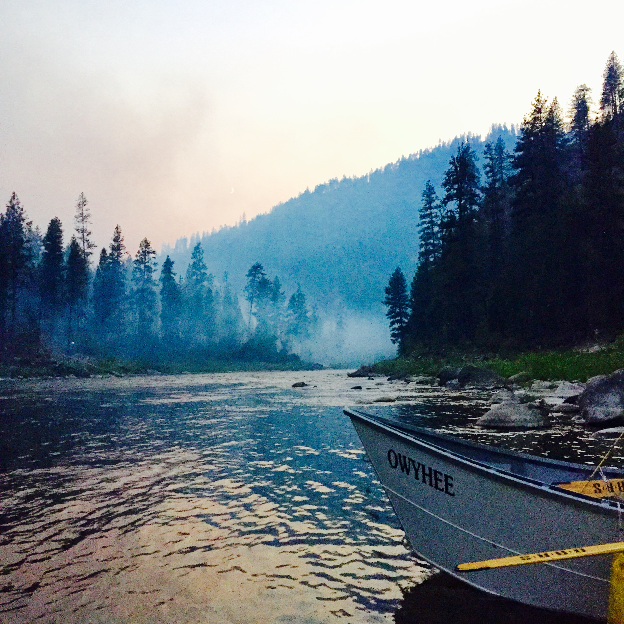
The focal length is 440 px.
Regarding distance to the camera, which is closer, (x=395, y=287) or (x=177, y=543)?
(x=177, y=543)

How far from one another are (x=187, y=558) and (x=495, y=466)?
195 inches

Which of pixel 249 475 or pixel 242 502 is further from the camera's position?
pixel 249 475

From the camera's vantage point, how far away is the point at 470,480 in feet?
17.0

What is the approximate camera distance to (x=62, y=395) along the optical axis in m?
30.3

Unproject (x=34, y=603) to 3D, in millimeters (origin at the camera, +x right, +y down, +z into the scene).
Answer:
(-3257, 3419, 5117)

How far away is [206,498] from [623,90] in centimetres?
9928

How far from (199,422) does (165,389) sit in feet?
66.2

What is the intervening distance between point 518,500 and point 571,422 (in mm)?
13335

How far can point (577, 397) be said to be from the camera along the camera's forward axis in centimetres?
1820

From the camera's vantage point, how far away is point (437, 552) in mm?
5785

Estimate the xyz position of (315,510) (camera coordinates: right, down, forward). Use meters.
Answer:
(0.07, 3.69, 8.09)

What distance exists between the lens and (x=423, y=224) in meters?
79.6

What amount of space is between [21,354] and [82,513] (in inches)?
2231

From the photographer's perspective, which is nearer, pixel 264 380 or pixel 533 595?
pixel 533 595

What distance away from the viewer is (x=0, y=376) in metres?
45.9

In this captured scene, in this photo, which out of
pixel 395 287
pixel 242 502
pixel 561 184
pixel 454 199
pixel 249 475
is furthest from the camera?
pixel 395 287

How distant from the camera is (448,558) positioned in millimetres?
5625

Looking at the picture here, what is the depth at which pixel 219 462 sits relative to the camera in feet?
38.5

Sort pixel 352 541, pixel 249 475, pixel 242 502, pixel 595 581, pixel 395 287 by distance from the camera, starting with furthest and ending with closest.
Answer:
pixel 395 287, pixel 249 475, pixel 242 502, pixel 352 541, pixel 595 581

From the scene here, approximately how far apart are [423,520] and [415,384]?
34.1m

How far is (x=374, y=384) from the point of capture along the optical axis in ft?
133

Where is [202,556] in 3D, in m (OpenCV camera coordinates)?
(-1.59, 3.54, 6.32)
